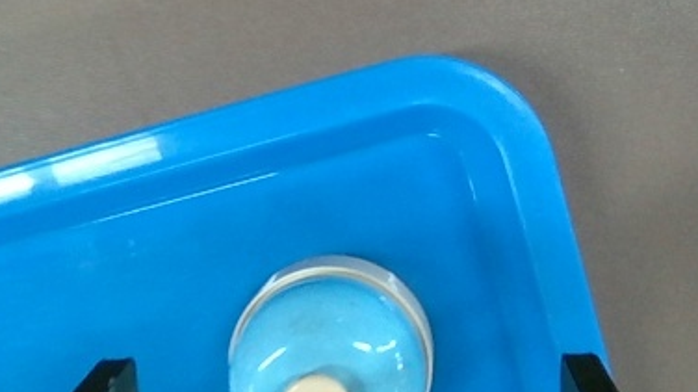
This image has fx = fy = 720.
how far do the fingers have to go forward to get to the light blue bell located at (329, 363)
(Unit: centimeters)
3.3
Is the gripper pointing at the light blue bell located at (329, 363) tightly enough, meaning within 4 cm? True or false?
true
